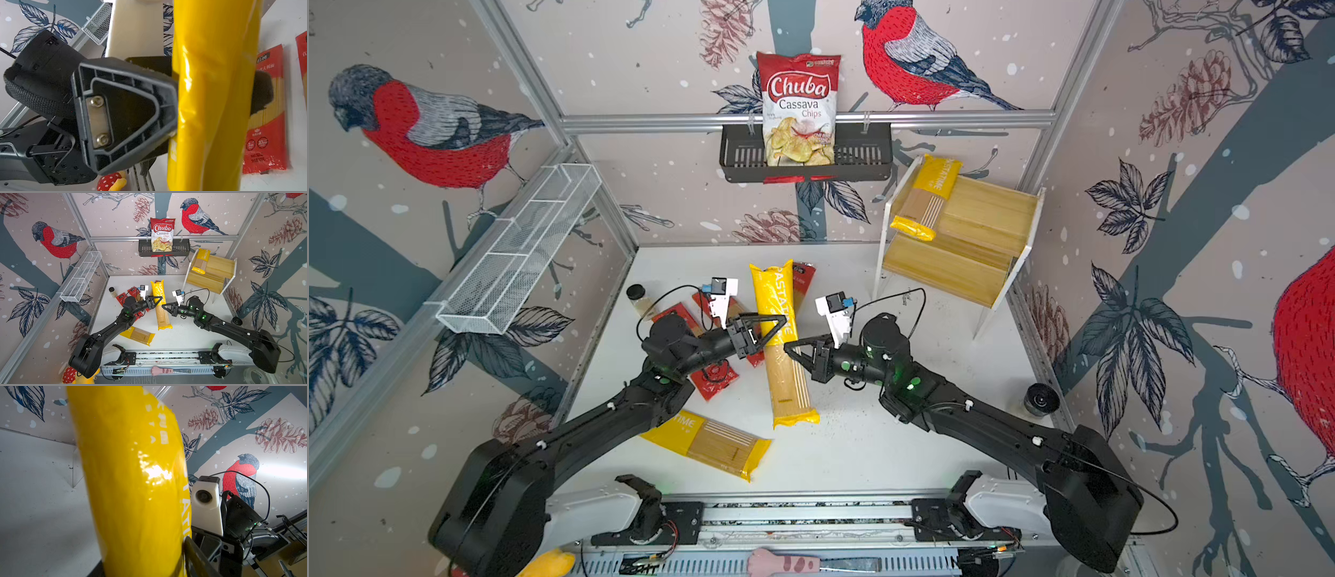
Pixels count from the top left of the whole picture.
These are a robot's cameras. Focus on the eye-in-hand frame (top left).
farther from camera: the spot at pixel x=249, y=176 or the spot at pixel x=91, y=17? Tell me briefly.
It would be the spot at pixel x=91, y=17.
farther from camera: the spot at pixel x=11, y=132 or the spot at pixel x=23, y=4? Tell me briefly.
It would be the spot at pixel x=23, y=4.
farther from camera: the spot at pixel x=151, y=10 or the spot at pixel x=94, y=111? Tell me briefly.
It would be the spot at pixel x=151, y=10.
